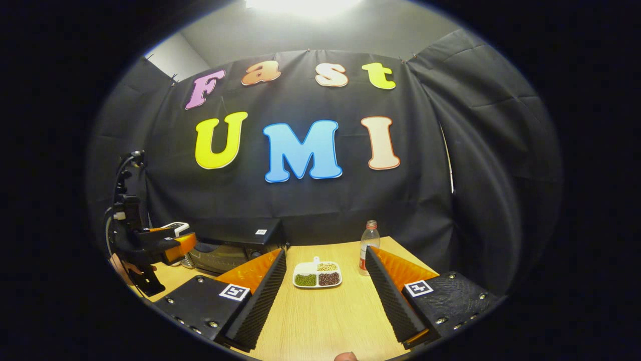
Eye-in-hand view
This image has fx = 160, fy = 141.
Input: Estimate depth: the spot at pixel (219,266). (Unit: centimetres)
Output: 37.2 cm
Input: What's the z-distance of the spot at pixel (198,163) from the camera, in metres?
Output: 0.635 m
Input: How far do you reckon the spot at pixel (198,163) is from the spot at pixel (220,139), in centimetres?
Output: 18.5 cm
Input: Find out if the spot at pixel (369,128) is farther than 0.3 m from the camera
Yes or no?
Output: yes
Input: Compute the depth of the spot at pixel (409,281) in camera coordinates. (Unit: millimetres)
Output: 74 mm
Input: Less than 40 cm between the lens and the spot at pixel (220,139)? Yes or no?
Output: no
